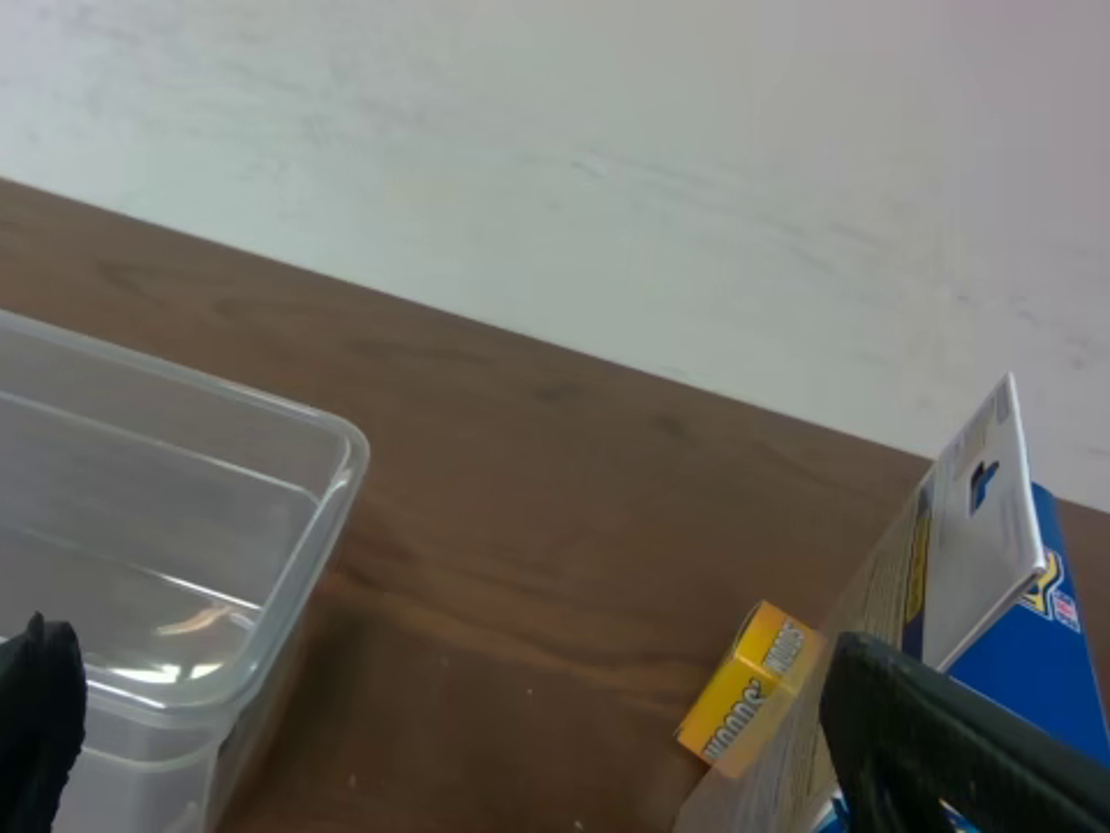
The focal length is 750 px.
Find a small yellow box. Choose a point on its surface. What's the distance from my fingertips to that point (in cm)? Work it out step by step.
Where the fingertips would meet: pixel (449, 689), depth ≈ 9.5 cm
Small yellow box: pixel (748, 681), depth ≈ 27.8 cm
Forward = object depth - fingertip depth = 27.8 - 9.5 = 18.3 cm
Right of the fingertips ≈ 11.1 cm
Down from the fingertips ≈ 6.5 cm
Total distance = √(forward² + right² + down²) = √(18.3² + 11.1² + 6.5²) = 22.4 cm
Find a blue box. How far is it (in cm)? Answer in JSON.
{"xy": [1057, 625], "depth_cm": 13.7}
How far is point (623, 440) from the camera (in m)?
0.514
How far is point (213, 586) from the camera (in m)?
0.318
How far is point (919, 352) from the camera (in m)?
0.561
